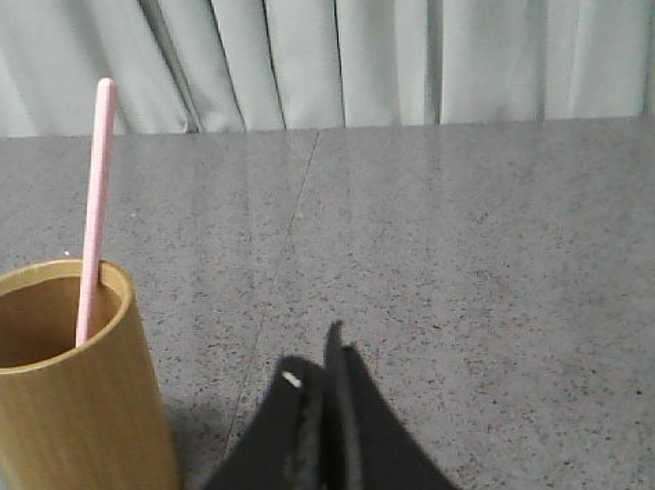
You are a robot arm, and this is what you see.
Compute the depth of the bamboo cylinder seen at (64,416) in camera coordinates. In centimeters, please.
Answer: 28.6 cm.
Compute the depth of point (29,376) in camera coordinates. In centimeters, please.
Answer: 27.2 cm.
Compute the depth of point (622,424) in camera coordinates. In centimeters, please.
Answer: 39.3 cm.
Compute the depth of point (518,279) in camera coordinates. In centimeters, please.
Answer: 51.3 cm.
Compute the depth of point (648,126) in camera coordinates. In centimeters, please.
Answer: 72.3 cm.
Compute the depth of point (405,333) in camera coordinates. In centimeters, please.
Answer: 47.1 cm.
